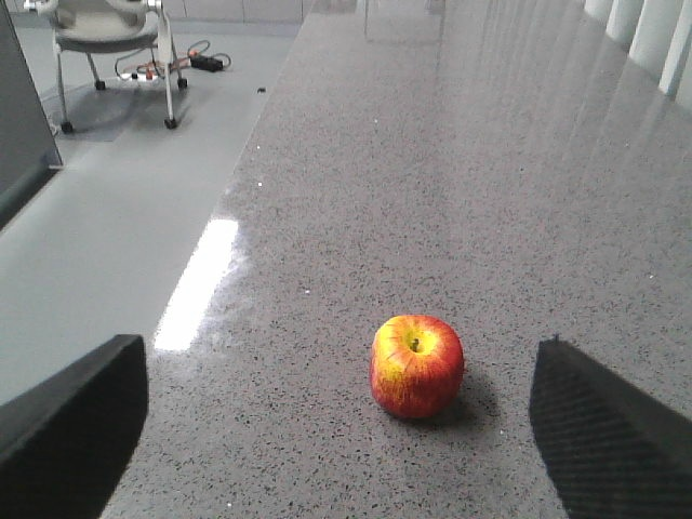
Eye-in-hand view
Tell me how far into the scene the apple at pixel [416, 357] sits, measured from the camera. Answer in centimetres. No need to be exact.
37cm.
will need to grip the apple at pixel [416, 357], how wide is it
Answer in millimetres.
66mm.
